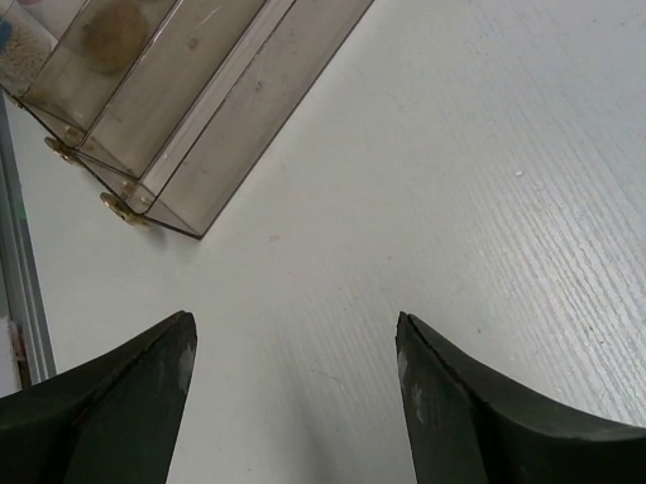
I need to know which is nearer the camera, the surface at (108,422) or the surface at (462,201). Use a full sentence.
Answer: Looking at the surface at (108,422) and the surface at (462,201), the camera sits closer to the surface at (108,422).
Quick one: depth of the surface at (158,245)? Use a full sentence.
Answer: Seen from the camera, the surface at (158,245) lies at a depth of 14.1 in.
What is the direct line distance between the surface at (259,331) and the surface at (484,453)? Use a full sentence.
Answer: The direct distance between the surface at (259,331) and the surface at (484,453) works out to 9.8 in.
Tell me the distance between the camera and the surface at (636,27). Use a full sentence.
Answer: Relative to the camera, the surface at (636,27) sits at a depth of 10.8 in.
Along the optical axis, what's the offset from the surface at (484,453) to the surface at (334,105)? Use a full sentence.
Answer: The additional distance from the camera to the surface at (334,105), beyond the surface at (484,453), is 10.2 in.
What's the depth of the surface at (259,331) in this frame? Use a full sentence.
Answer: In camera coordinates, the surface at (259,331) has a depth of 12.3 in.
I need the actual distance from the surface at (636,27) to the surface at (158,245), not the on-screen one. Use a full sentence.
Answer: The direct distance between the surface at (636,27) and the surface at (158,245) works out to 12.7 in.
